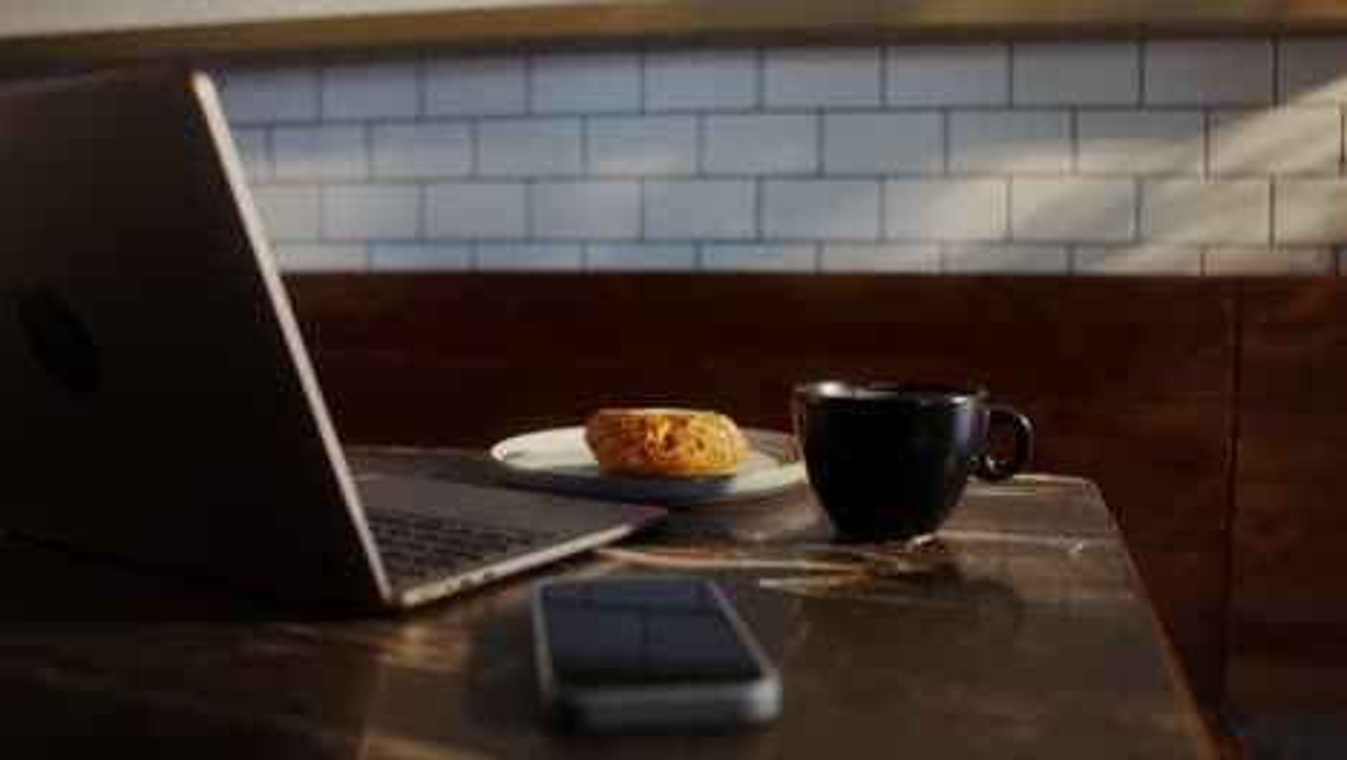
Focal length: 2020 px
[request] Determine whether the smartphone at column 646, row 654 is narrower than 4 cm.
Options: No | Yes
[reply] No
